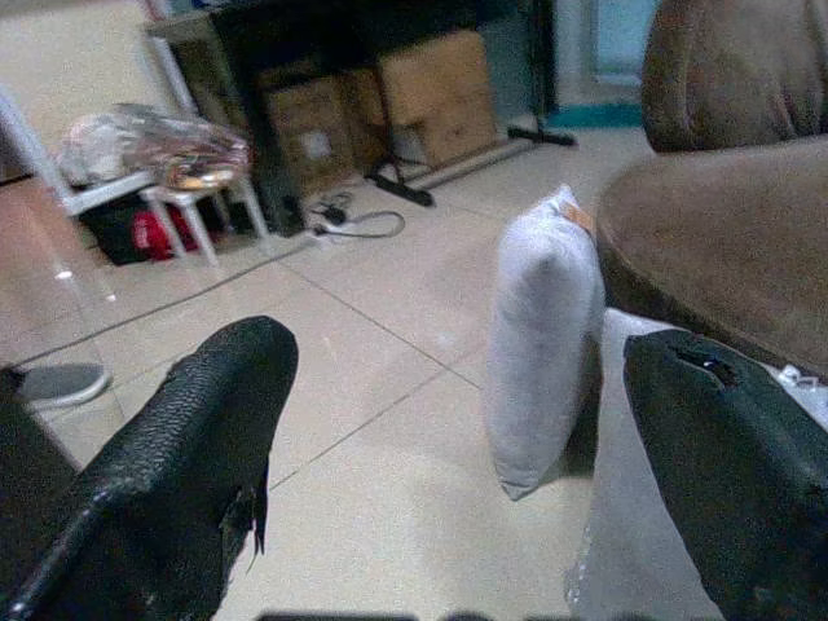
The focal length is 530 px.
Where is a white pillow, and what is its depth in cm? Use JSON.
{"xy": [538, 337], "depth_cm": 66.2}
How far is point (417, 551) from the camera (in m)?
0.758
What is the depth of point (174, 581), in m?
0.062
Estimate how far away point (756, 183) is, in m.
0.594
